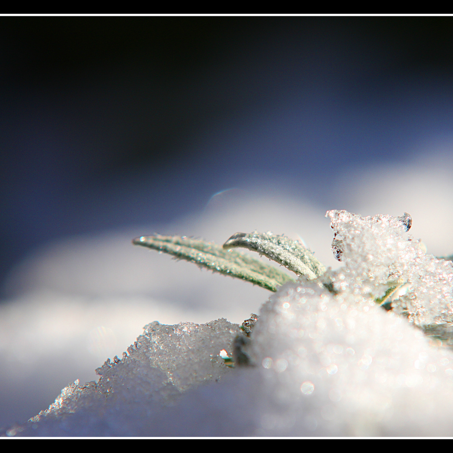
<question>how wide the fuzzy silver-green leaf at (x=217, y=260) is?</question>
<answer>4 mm</answer>
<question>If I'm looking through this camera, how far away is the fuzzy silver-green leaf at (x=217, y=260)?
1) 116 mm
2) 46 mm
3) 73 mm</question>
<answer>3</answer>
